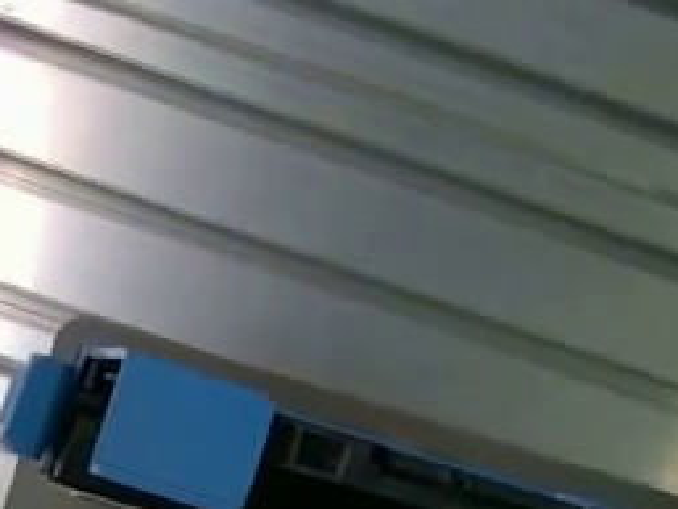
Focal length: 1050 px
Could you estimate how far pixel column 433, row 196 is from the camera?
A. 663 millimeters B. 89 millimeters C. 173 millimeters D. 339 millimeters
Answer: D
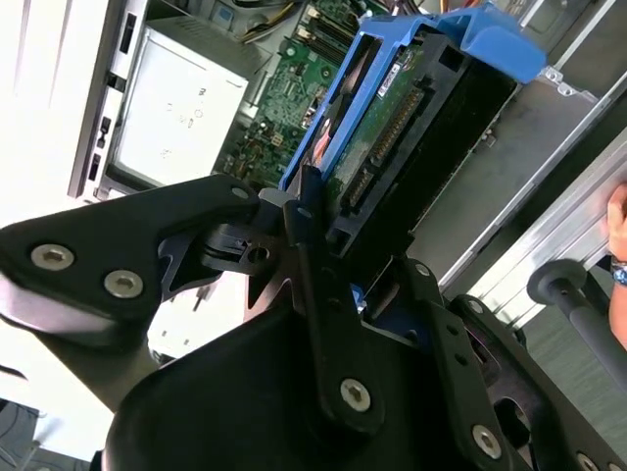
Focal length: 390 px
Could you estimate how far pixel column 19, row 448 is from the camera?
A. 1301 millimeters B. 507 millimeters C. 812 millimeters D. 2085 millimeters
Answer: D
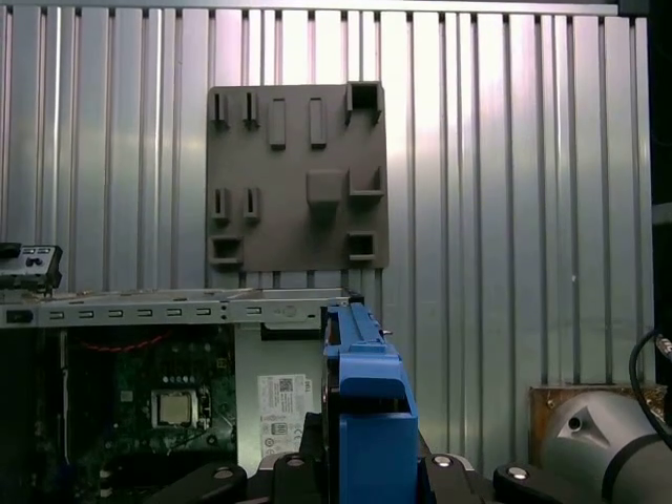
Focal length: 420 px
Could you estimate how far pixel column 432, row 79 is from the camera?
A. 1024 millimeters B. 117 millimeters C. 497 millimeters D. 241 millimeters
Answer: C
